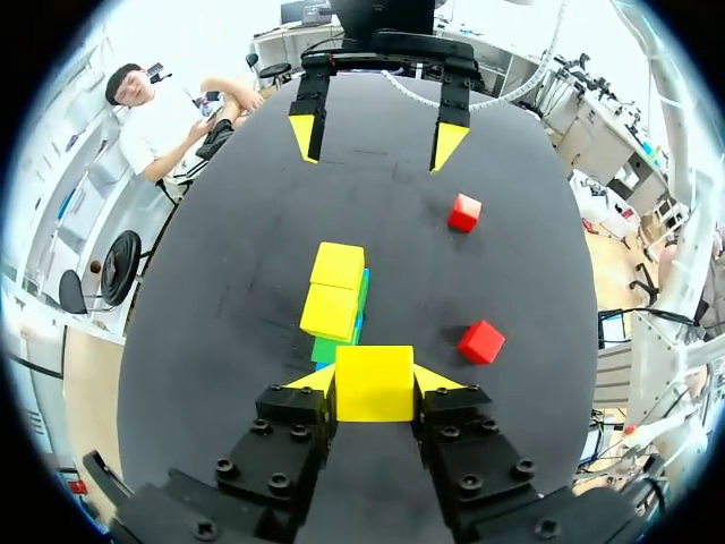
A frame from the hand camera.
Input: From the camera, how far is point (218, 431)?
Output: The estimated depth of point (218, 431) from the camera is 17.9 cm.
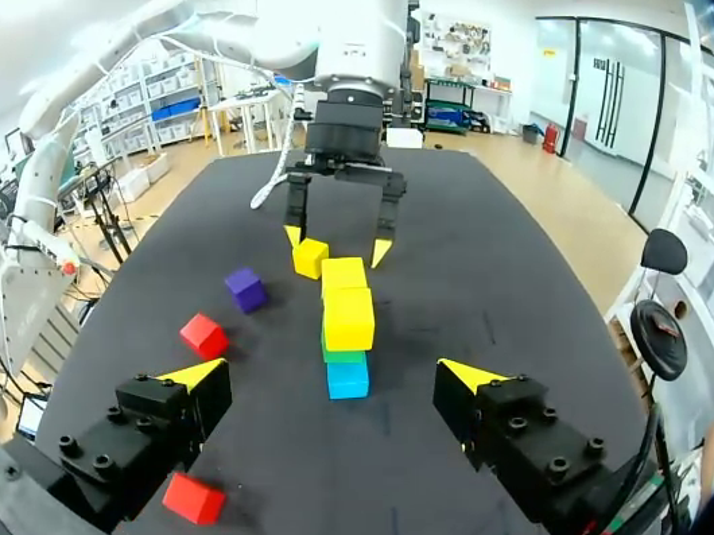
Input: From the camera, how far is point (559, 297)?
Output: The estimated depth of point (559, 297) from the camera is 29.3 cm.
